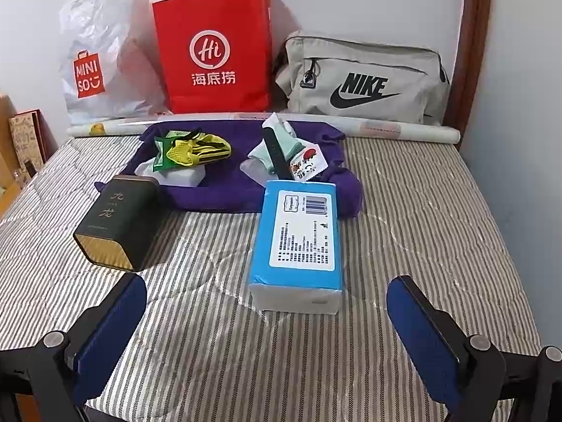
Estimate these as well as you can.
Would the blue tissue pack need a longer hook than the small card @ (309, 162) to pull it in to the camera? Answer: no
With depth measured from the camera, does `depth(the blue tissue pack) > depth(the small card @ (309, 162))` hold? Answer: no
